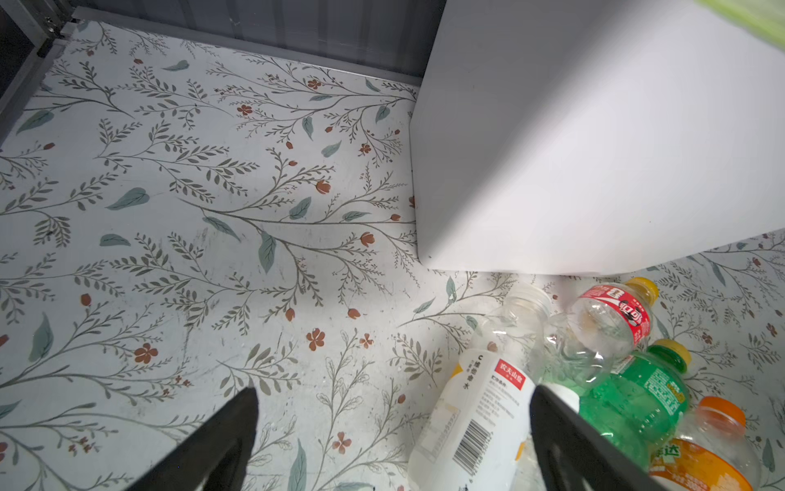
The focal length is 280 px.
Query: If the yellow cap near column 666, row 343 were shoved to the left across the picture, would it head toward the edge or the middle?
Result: the middle
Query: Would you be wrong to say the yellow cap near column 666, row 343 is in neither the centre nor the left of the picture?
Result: no
